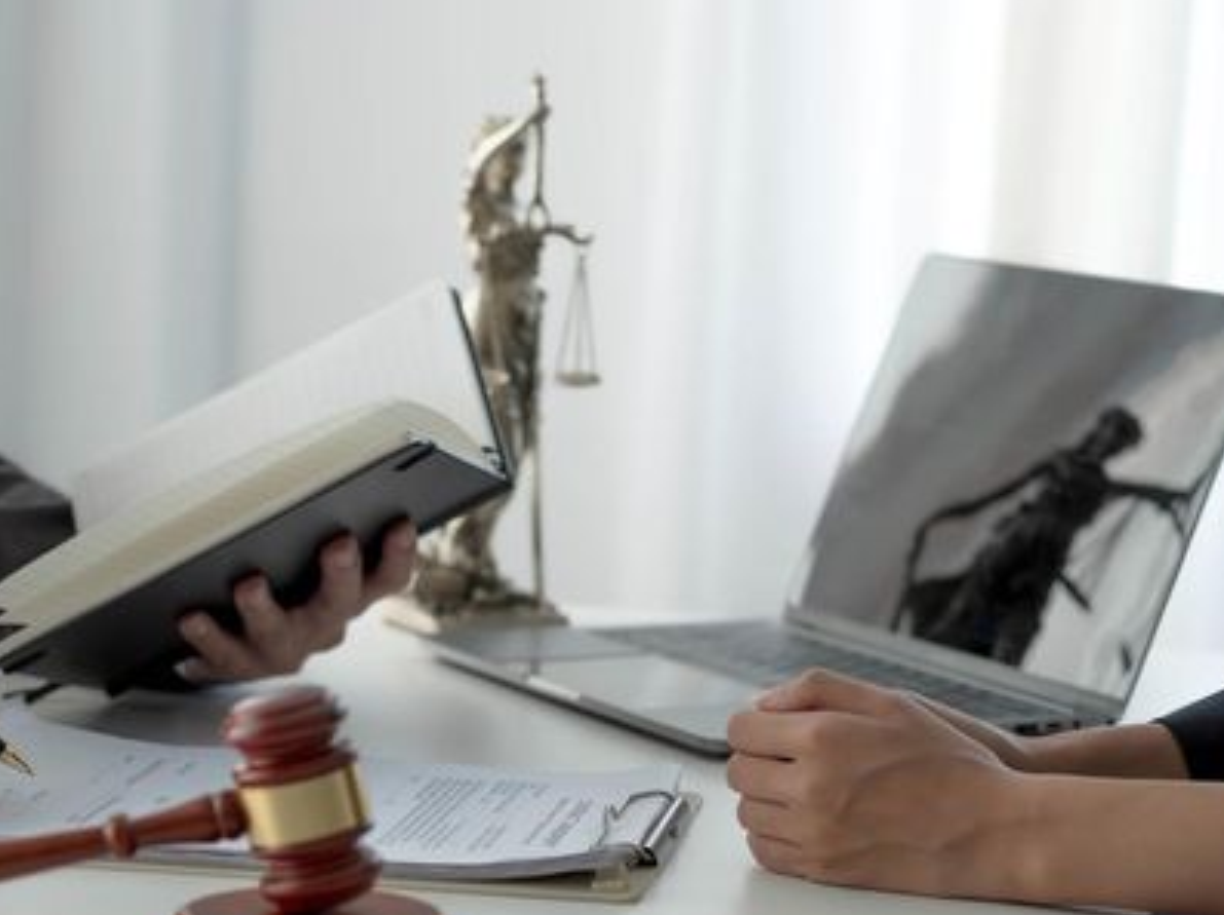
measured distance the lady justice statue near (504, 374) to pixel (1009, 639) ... 31 cm.
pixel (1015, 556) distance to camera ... 194 cm.
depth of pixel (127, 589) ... 169 cm.
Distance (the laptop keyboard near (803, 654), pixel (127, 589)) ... 45 cm.
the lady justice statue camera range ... 209 cm.
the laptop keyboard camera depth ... 201 cm.
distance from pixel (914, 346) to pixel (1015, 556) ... 16 cm.
